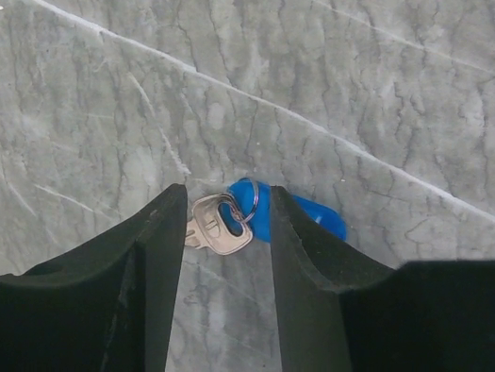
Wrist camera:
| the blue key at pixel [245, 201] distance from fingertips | 0.5 inches |
